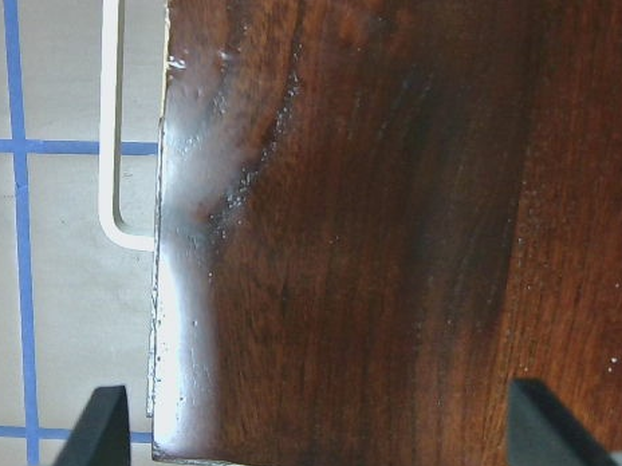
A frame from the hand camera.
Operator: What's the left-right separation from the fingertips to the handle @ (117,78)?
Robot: 8 cm to the left
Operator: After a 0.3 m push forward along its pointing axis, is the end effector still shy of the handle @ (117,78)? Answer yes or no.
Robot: No
